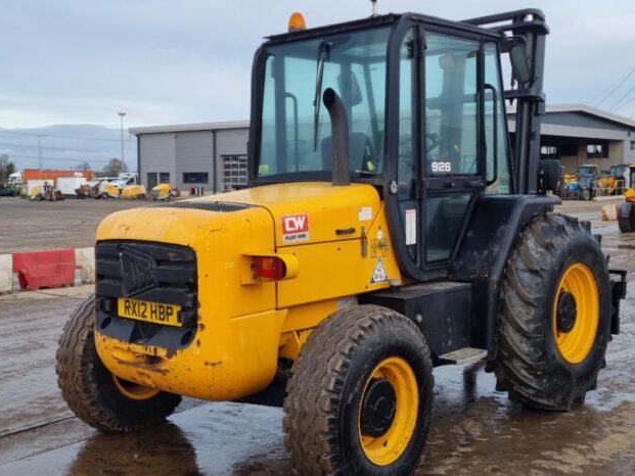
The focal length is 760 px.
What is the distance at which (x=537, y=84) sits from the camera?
6423 mm

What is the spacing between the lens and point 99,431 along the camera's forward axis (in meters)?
5.23

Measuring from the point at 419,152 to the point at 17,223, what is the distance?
91.8ft

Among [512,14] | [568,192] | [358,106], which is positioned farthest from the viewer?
[568,192]

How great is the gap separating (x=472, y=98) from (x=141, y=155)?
6721cm

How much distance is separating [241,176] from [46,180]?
18668 mm

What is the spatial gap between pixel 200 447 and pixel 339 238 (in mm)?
1734

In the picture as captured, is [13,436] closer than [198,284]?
No

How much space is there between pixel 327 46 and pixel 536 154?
2401mm

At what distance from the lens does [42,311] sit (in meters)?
10.0

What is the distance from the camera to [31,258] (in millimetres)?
11906

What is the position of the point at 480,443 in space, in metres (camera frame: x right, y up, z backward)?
(1.07, -1.36, -5.04)

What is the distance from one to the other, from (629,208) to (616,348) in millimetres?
16925

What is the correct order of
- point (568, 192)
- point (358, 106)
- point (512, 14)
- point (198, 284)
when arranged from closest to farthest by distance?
point (198, 284)
point (358, 106)
point (512, 14)
point (568, 192)

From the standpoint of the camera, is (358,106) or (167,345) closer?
(167,345)

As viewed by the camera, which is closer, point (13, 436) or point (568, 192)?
point (13, 436)

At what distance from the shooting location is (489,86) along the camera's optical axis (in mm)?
5513

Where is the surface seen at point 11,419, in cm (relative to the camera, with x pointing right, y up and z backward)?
(-228, -135, -561)

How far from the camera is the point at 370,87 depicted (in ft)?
15.9

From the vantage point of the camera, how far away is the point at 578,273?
234 inches

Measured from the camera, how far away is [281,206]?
4.28m

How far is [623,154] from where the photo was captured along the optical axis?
220 feet

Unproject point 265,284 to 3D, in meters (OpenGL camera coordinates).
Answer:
(-0.28, -0.25, -4.09)
